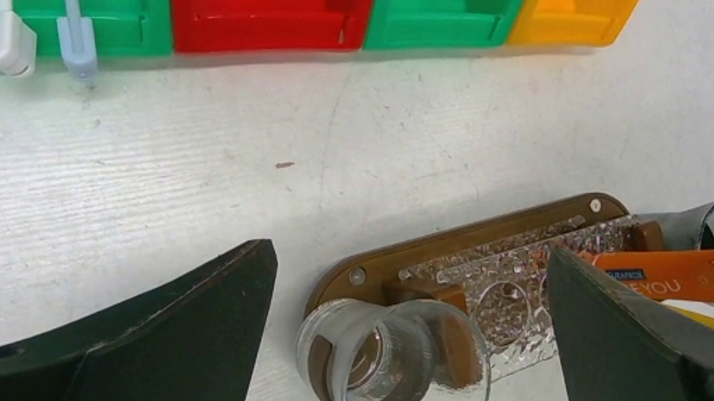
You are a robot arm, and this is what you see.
The fingertips would draw level with the slim white plastic toothbrush near (9, 50) after a forward move of 5.2 inches.
The sideways correction needed to align the end effector with the slim white plastic toothbrush near (9, 50) is 7.7 inches to the left.
